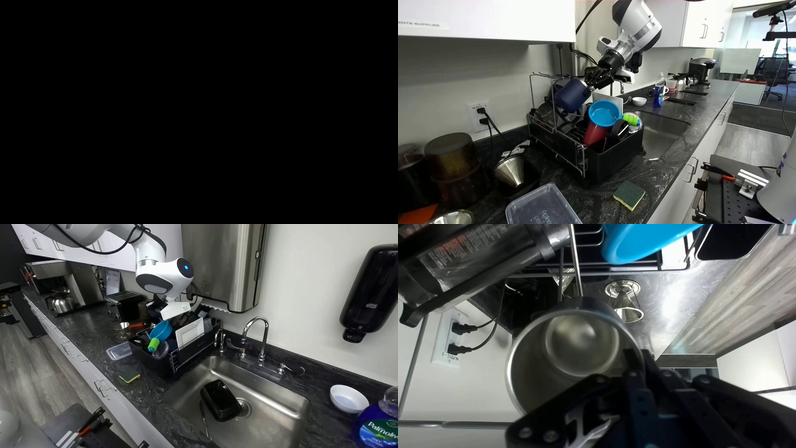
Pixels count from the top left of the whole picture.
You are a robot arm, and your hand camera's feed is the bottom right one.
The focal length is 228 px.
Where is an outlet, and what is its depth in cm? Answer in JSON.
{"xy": [450, 336], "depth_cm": 44.9}
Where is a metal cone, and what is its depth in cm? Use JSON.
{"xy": [627, 309], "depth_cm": 62.3}
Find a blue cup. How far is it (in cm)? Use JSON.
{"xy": [574, 344], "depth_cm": 22.1}
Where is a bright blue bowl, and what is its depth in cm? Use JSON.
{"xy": [643, 239], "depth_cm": 17.3}
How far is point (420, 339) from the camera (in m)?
0.28
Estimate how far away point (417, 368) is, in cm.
37.8
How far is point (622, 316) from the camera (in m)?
0.64
